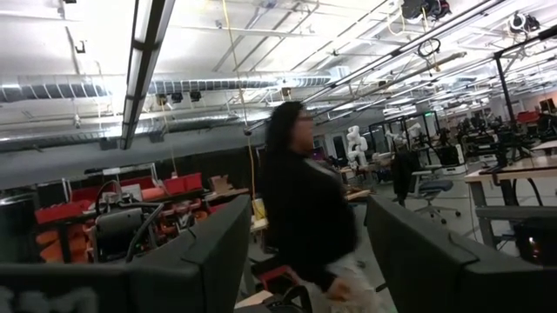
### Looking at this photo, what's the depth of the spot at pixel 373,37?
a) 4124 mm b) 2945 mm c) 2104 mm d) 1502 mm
a)

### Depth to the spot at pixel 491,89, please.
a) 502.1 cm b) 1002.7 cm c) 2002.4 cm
a)

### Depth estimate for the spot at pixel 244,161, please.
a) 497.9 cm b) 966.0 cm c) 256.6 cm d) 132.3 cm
a)

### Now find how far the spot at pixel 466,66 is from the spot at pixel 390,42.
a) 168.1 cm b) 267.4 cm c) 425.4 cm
a)

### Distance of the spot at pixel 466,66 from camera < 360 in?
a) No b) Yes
b)

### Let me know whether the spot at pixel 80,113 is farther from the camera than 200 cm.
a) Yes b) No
a)

